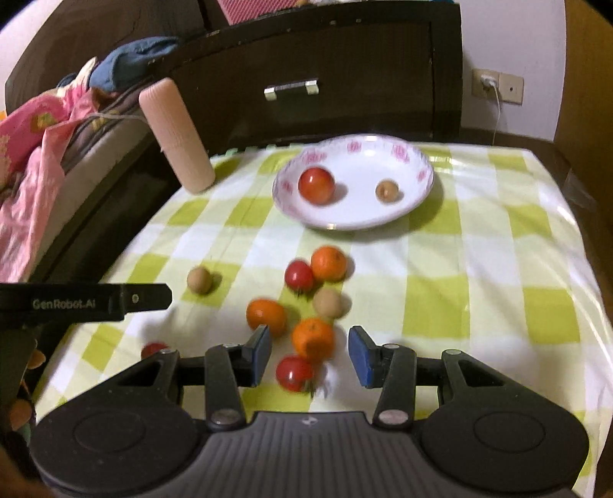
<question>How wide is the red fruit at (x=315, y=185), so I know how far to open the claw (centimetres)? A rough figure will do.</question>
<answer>4 centimetres</answer>
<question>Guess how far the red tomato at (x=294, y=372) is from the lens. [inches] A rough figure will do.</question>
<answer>8 inches</answer>
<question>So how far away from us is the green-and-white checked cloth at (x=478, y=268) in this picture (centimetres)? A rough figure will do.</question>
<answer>23 centimetres</answer>
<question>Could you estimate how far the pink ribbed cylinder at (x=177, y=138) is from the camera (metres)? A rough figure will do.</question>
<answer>0.35 metres</answer>
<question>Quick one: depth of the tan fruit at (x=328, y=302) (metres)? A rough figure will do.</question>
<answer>0.23 metres</answer>
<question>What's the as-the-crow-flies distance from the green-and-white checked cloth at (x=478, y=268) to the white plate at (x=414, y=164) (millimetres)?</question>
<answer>154 millimetres</answer>
